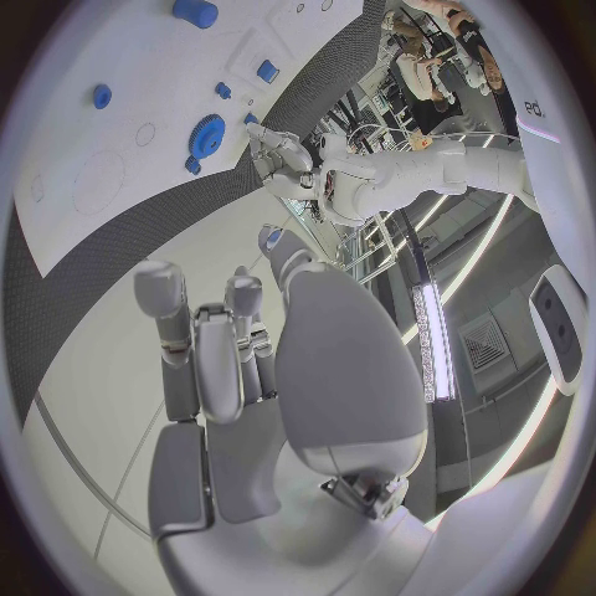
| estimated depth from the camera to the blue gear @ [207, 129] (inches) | 7 |
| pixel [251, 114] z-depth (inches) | 9 |
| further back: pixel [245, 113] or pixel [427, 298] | pixel [427, 298] |
